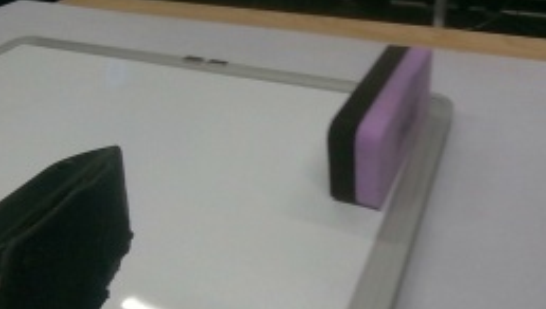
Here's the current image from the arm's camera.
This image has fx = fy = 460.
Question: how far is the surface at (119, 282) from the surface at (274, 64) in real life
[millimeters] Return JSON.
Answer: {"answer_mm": 247}

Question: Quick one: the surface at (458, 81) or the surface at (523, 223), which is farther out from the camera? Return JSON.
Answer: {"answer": "surface at (458, 81)"}

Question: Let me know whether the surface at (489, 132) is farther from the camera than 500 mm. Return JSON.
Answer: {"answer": false}

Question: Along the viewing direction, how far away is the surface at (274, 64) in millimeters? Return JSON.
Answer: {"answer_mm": 414}

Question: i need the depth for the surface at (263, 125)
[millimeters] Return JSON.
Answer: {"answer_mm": 321}

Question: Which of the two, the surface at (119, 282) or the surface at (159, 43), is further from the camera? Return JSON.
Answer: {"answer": "surface at (159, 43)"}

